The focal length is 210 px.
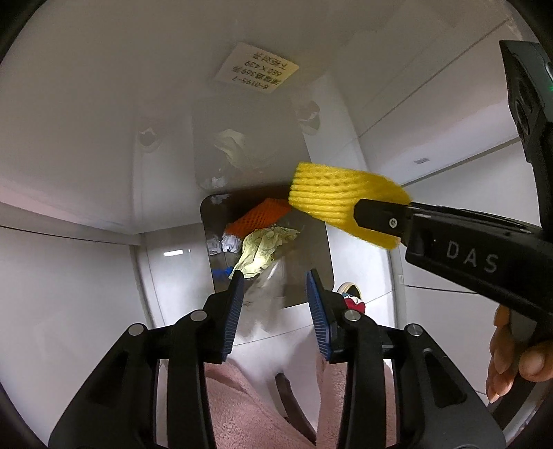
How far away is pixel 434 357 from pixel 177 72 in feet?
0.53

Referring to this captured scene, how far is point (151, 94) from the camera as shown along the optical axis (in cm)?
8.9

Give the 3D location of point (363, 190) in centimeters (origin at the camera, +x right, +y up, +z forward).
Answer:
(5.9, 2.2, 13.7)

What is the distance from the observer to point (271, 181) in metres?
0.33

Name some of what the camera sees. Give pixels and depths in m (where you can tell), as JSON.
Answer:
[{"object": "blurred clear wrapper", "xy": [268, 283]}, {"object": "open steel bin", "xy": [328, 262], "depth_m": 0.344}, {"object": "yellow foam net", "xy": [338, 203]}, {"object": "orange foam net", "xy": [266, 216]}]

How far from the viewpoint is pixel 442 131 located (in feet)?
0.67

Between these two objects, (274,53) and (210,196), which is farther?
(210,196)

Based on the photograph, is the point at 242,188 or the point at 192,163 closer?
the point at 192,163

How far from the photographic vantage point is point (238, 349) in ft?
2.03

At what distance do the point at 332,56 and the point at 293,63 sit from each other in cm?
2.3

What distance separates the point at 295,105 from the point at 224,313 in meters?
0.14

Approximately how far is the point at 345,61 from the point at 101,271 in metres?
0.53

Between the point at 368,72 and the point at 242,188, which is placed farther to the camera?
the point at 242,188

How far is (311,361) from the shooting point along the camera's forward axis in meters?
0.67

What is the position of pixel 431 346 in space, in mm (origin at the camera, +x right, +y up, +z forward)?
(51, -41, 47)

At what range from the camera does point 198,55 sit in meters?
0.07

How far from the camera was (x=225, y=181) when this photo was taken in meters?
0.29

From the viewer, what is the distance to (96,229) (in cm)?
33.7
